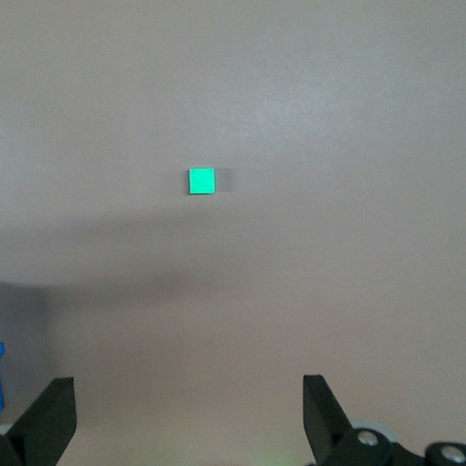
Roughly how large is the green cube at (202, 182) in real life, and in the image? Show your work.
Actual span ≈ 3.7 cm
Opposite edges: (202, 167), (202, 193)
Span in the image = 193 - 167 = 26 px
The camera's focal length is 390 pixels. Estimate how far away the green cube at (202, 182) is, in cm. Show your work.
Depth = focal length × actual span / span in the image = 390 × 3.7 / 26 = 55.5 cm
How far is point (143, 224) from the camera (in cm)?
60.2
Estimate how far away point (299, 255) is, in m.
0.608
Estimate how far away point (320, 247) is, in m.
0.604
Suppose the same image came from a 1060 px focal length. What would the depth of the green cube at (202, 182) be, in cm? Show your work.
Depth = focal length × actual span / span in the image = 1060 × 3.7 / 26 = 150.8 cm
